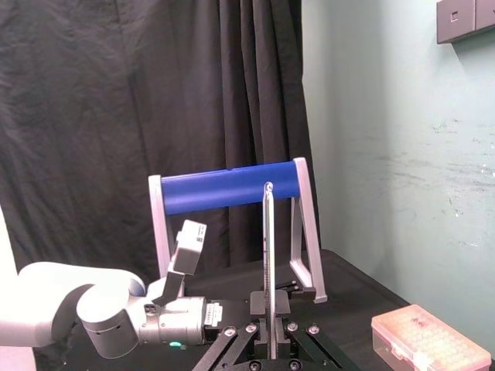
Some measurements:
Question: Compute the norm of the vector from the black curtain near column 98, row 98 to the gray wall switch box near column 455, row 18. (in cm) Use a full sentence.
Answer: Between the black curtain near column 98, row 98 and the gray wall switch box near column 455, row 18, the distance is 118.1 cm.

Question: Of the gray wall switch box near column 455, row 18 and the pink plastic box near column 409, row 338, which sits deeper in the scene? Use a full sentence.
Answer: Of the gray wall switch box near column 455, row 18 and the pink plastic box near column 409, row 338, the camera is farther from the gray wall switch box.

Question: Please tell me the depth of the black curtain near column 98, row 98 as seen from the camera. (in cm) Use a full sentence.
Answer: Seen from the camera, the black curtain near column 98, row 98 lies at a depth of 120.4 cm.

